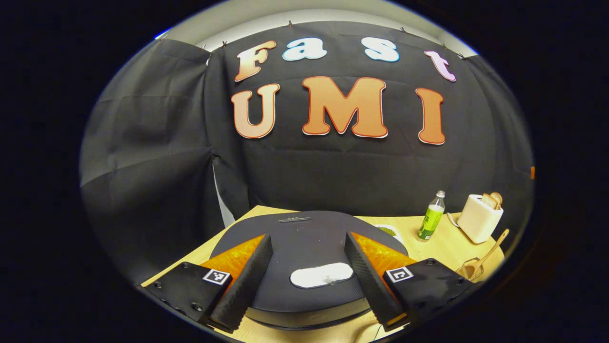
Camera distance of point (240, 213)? 1.043 m
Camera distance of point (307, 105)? 0.624 m
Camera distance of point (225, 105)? 0.786 m
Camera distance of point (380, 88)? 0.503 m
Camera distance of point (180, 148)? 0.637 m
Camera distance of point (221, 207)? 0.957 m
